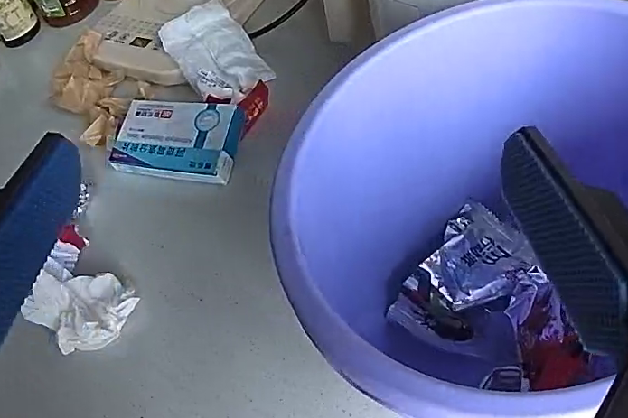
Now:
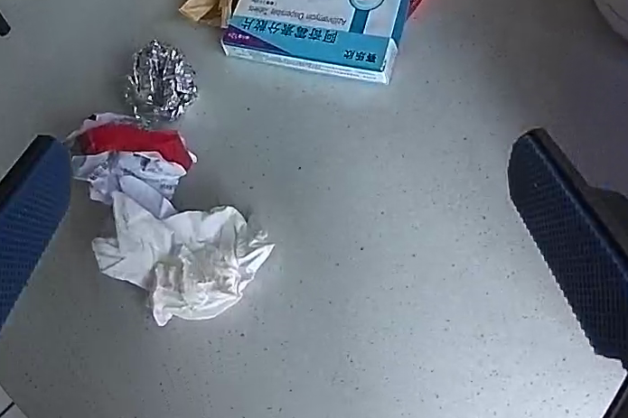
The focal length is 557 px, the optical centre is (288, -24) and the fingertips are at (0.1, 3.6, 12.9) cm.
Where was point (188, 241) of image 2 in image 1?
[81, 296]
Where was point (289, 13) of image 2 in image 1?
[153, 137]
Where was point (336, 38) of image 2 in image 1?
[184, 153]
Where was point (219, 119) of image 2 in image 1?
[104, 214]
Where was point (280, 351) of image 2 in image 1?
[143, 370]
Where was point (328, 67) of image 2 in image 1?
[179, 174]
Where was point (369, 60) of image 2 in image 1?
[206, 168]
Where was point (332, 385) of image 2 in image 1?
[178, 392]
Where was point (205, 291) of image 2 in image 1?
[92, 328]
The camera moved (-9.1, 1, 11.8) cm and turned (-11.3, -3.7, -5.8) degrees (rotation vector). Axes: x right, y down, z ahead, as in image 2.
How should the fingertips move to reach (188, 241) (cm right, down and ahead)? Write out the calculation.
In image 1: (81, 296)
Lens distortion: too large to triangulate
Estimated depth ~ 24.4 cm
Right of the camera ~ -4.8 cm
Down from the camera ~ 12.8 cm
From the fingertips = (right, down, depth) - fingertips = (-4.8, 12.8, 24.4) - (0.1, 3.6, 12.9) = (-4.9, 9.2, 11.5) cm
Would the fingertips close on that exact spot? no
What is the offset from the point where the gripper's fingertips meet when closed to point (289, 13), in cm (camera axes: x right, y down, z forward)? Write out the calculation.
In image 1: (153, 137)
Lens distortion: too large to triangulate
Estimated depth ~ 33.9 cm
Right of the camera = (x - centre x) * depth / focal length = (289 - 288) * 33.9 / 557 = 0.1 cm
Down from the camera = (y - centre y) * depth / focal length = (13 - (-24)) * 33.9 / 557 = 2.3 cm
From the fingertips = (right, down, depth) - fingertips = (0.1, 2.3, 33.9) - (0.1, 3.6, 12.9) = (0.0, -1.3, 21.0) cm
Would the fingertips close on that exact spot? no
